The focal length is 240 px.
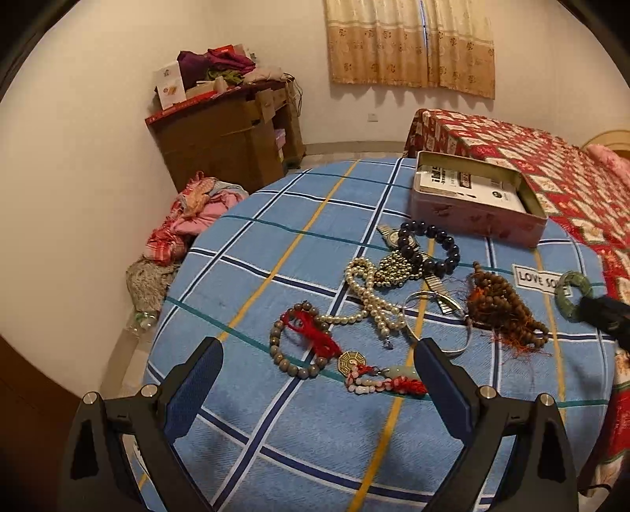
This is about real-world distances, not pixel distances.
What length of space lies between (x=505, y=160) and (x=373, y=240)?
1.825 ft

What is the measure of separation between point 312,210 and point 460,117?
1.09 meters

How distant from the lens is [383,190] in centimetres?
35.6

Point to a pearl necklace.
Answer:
[370,292]

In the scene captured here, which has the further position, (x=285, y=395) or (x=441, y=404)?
(x=285, y=395)

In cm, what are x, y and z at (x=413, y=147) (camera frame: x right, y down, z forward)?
(57.4, -74.2, 123.6)

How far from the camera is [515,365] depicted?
0.15 m

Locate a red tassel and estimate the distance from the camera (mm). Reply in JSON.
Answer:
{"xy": [316, 336], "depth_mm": 187}

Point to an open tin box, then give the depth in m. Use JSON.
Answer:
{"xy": [477, 209], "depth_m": 0.244}

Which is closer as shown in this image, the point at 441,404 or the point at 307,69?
the point at 441,404

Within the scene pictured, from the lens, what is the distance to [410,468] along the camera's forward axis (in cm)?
11.1

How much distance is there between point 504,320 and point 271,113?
133.1 cm

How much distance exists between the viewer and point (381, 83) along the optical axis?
1.50 m

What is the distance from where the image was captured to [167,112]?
0.83 meters

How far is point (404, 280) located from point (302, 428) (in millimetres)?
164

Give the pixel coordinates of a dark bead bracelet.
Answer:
(433, 244)

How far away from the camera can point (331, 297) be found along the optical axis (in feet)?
0.76

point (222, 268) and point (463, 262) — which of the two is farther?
point (222, 268)

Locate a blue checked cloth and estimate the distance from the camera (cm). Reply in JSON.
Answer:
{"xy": [276, 244], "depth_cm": 29.1}

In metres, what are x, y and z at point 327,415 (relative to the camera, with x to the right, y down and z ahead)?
(0.007, 0.103, 0.151)

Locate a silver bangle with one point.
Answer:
(445, 327)

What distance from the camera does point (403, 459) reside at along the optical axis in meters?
0.12

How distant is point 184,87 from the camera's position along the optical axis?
858mm
